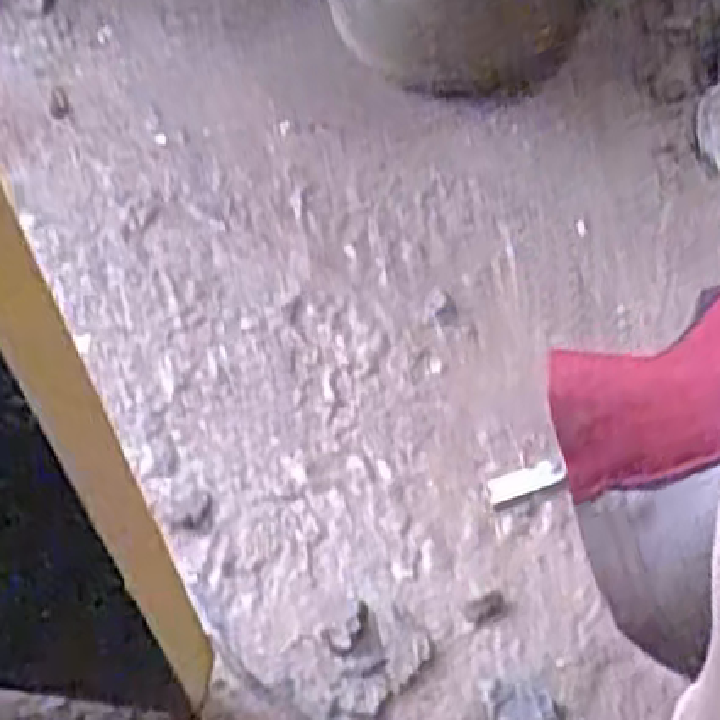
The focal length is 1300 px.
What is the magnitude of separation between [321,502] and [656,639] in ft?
1.464

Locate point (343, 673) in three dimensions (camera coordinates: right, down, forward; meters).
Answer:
(-0.009, 0.175, 0.722)

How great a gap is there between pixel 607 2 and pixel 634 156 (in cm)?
12.0

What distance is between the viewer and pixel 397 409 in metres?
0.823

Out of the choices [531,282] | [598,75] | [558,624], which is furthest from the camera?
[598,75]

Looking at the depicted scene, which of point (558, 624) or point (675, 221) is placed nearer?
point (558, 624)

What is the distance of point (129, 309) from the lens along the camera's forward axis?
87.9cm

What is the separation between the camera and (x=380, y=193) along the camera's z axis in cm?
90.0

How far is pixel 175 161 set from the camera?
3.101 feet

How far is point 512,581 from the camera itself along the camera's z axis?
0.740 m

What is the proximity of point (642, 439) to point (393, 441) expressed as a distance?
0.482 metres

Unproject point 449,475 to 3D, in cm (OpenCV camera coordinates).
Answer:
(5.5, 7.0, 78.8)

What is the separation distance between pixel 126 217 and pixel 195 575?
28.3cm

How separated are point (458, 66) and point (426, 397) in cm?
25.1

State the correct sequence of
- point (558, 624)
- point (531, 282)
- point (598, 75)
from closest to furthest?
point (558, 624) → point (531, 282) → point (598, 75)

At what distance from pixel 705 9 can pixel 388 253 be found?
1.135 feet

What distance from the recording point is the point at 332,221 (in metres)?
0.888

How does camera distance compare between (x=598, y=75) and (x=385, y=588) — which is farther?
(x=598, y=75)

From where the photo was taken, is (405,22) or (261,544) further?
(405,22)

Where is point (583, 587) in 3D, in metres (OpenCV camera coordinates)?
(0.128, 0.130, 0.736)

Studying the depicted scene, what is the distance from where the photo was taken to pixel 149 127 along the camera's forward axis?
0.985 meters

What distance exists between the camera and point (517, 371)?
2.704 ft

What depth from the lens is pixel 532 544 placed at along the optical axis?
2.465 feet
